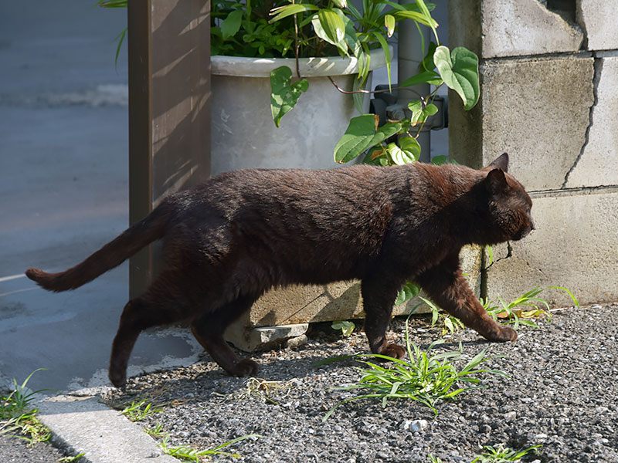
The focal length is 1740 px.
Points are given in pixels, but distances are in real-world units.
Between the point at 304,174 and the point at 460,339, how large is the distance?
1296 mm

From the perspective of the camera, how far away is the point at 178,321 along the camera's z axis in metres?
6.84

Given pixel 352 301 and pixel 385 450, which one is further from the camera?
pixel 352 301

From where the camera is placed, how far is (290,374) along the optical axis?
7.25m

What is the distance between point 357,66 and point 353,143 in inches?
15.8

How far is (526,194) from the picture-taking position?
7.29 meters

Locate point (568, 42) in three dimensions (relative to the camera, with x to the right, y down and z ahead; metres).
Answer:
(1.20, -0.87, 8.04)

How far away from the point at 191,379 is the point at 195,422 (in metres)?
0.97

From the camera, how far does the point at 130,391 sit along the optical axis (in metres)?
7.10

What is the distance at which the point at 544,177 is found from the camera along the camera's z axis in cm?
831

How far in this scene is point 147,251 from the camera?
8089 millimetres

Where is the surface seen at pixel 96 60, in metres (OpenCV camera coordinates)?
(-2.73, -2.20, 22.34)

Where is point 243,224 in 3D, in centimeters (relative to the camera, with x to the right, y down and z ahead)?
(-25, -3, 676)

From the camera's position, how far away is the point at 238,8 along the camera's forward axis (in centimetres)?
808

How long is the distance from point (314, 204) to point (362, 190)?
243 millimetres

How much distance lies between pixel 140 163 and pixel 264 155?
56 cm

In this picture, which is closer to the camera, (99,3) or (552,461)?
(552,461)

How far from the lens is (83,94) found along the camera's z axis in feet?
62.0

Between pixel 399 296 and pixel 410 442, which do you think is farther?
pixel 399 296

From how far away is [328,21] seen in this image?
7212mm

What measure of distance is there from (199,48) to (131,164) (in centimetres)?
74
